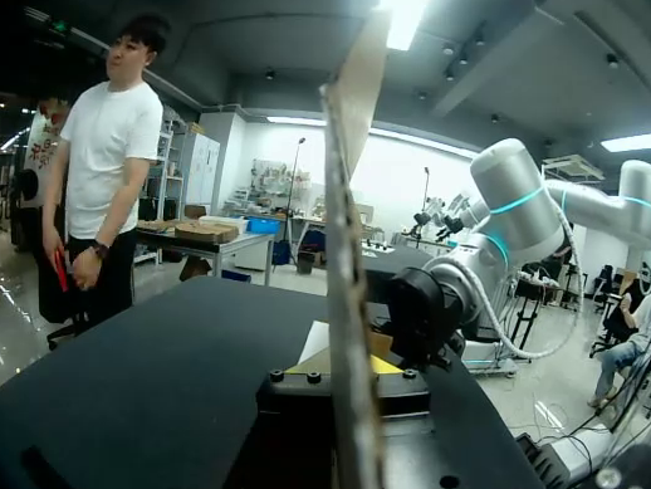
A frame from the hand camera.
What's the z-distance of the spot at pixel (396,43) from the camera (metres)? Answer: About 1.690 m.
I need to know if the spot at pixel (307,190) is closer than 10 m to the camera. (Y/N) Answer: Y.
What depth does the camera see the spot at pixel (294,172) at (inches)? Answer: Its depth is about 180.4 in.
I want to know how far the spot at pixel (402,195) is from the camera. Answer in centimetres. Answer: Its depth is about 469.8 cm.
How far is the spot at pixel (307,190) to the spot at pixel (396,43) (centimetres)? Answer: Estimated: 323.5 cm.
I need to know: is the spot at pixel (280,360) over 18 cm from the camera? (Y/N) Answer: Y.
